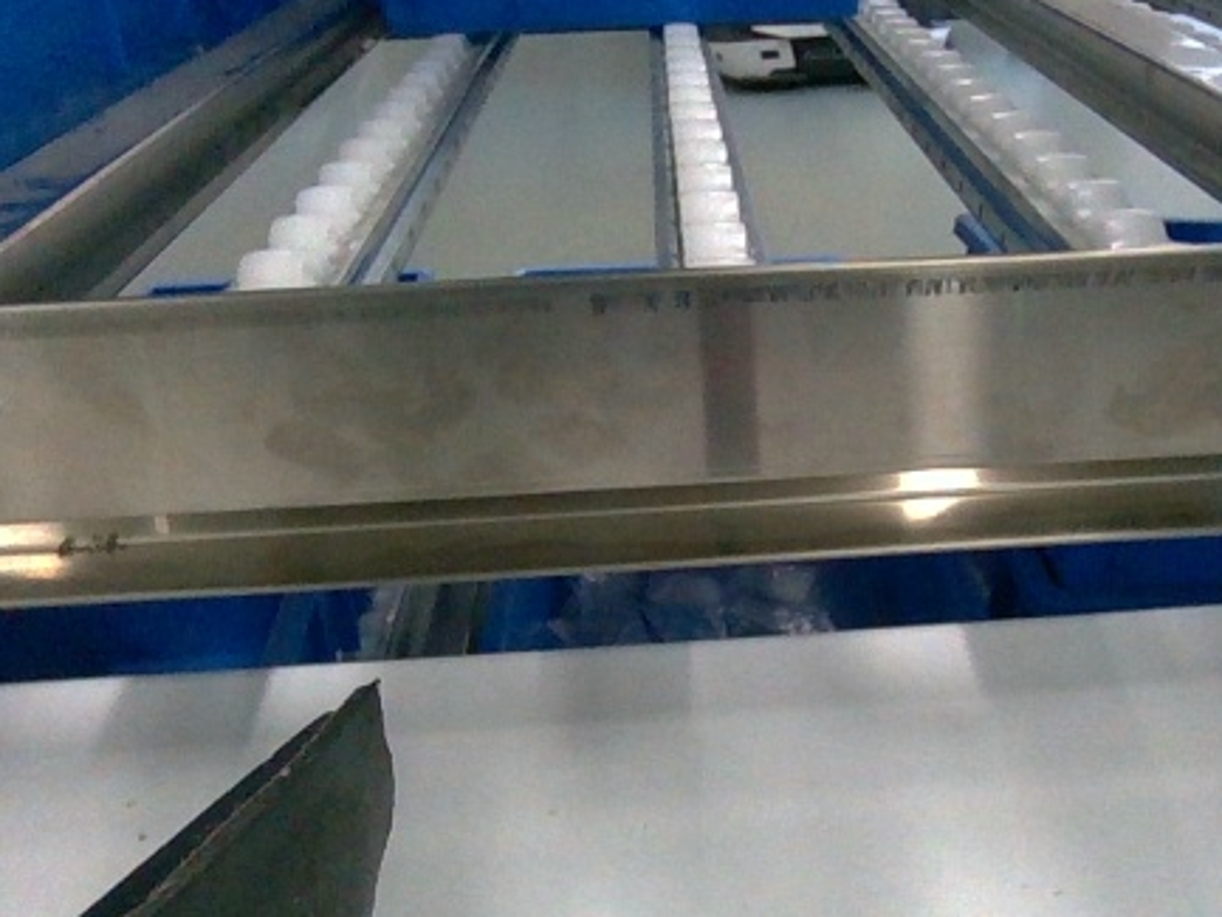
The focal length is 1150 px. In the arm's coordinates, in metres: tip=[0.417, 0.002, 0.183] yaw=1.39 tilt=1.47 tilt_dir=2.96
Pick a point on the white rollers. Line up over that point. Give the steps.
White rollers: pixel (706, 145)
Going straight down, the gripper lands: below the image
Gap right in the image ≈ -0.023 m
Gap up in the image ≈ 0.435 m
Image right, in the arm's axes = (cos(yaw), sin(yaw)) = (cos(1.39), sin(1.39)) = (0.180, 0.984)
Image up, in the arm's axes = (-sin(yaw), cos(yaw)) = (-0.984, 0.180)
Move = gap right * image right + gap up * image up = -0.023 * (0.180, 0.984) + 0.435 * (-0.984, 0.180) = (-0.432, 0.056) m
Goal = tip + move = (0.417, 0.002) + (-0.432, 0.056) = (-0.015, 0.058) m
Length of the move = sqrt((-0.432)^2 + 0.056^2) = 0.436 m
Lined up to begin with (within 0.02 m)? 0.436 >= 0.02, so no
